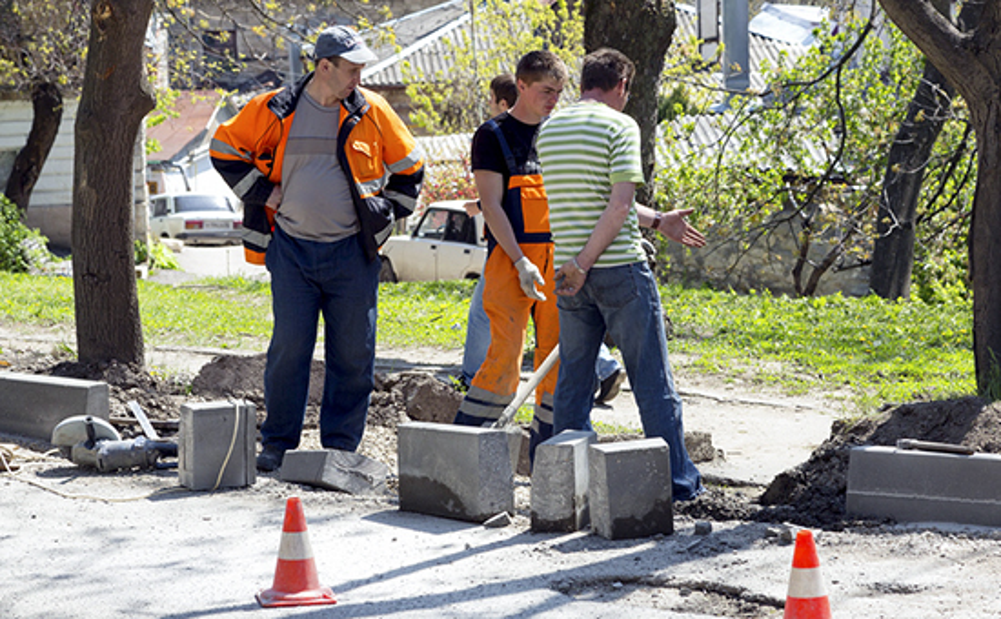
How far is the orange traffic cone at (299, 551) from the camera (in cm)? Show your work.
Edge pixels: (290, 496), (328, 604)
True size ≈ 37.3 cm
Apparent size = √((328 − 290)² + (604 − 496)²) = 114 px
Focal length ≈ 2350 px
Distance = focal length × true size / apparent size = 2350 × 37.3 / 114 = 768.9 cm
